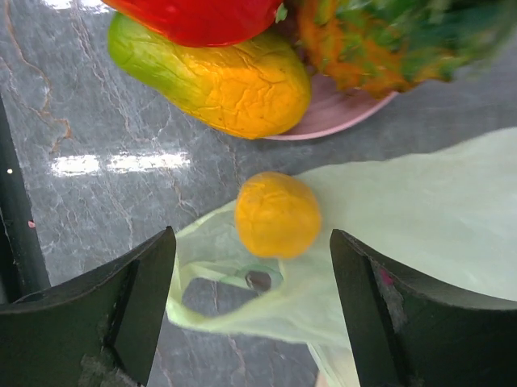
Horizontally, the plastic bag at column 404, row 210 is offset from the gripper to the right.
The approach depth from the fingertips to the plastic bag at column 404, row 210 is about 7.9 cm.
